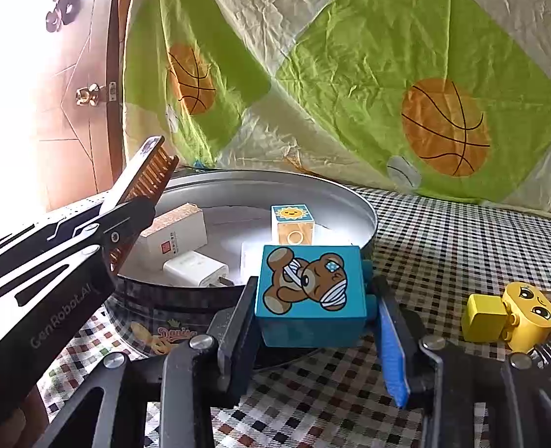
**Question:** how far between the yellow face block at (x=527, y=315) and the comb at (x=149, y=168)
**Answer:** about 27.4 centimeters

**Question:** Camera-to-sun cube at (x=292, y=224) range?
**Answer:** about 24.7 centimeters

**Question:** in the picture how much farther away the comb at (x=149, y=168) is than the blue bear block at (x=311, y=290)
**Answer:** about 6.8 centimeters

**Question:** What is the distance between the camera and the yellow cube at (x=483, y=318)?
**Answer:** about 17.0 centimeters

